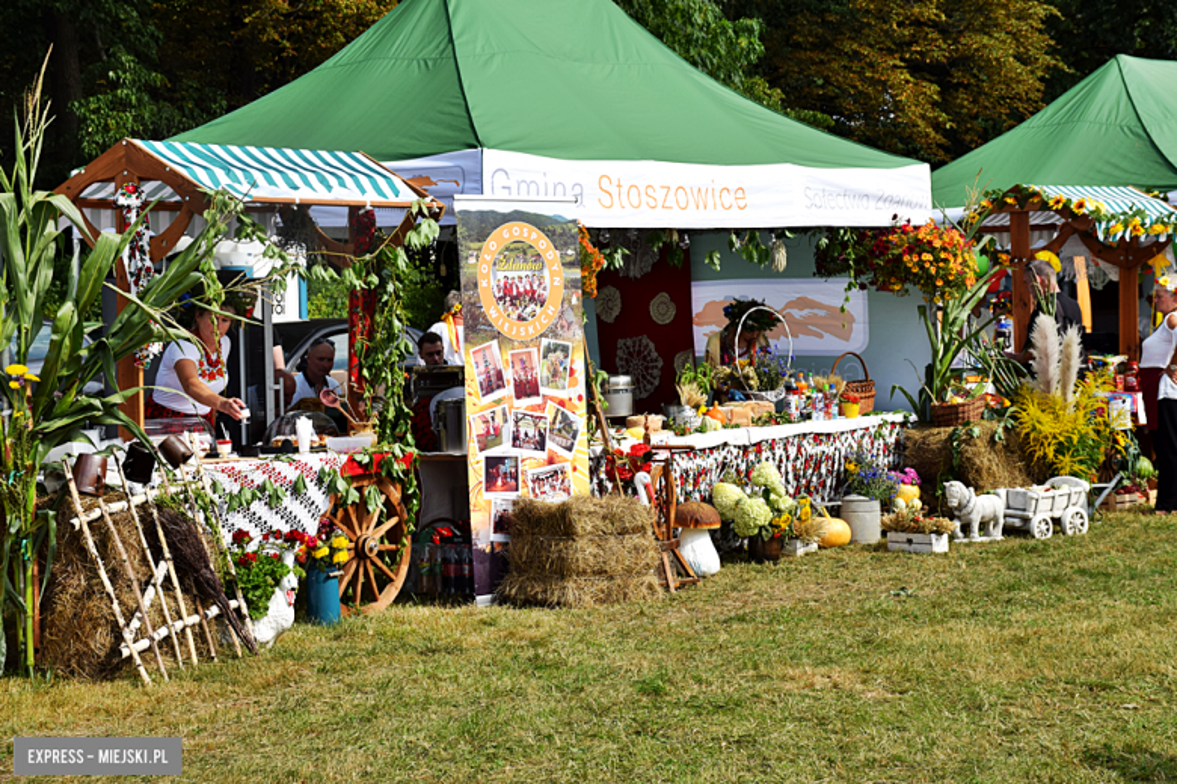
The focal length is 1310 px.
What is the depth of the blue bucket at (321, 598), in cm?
657.0
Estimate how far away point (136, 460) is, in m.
5.695
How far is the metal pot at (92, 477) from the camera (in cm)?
552.3
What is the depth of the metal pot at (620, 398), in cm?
860.2
